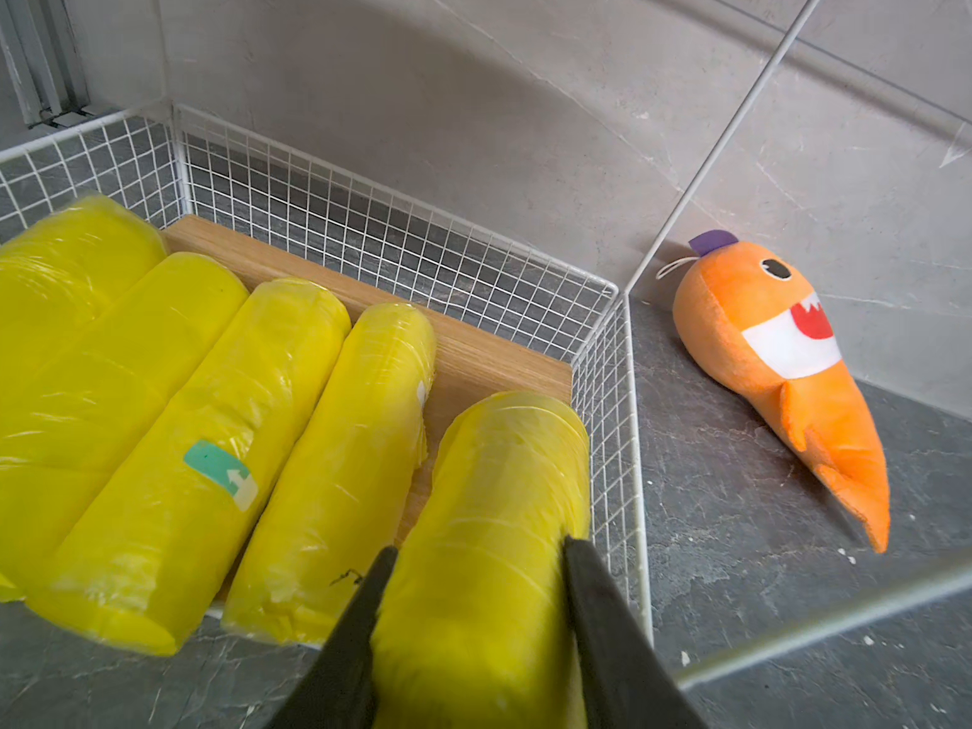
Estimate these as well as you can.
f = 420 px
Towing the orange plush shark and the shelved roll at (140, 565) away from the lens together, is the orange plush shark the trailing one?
no

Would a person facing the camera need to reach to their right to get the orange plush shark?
no

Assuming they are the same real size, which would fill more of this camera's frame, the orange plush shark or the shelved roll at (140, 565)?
the shelved roll

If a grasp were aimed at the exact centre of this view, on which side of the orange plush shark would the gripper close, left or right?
left

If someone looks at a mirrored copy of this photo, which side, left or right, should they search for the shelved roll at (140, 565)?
right

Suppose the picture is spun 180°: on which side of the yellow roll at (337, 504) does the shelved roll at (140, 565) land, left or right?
right

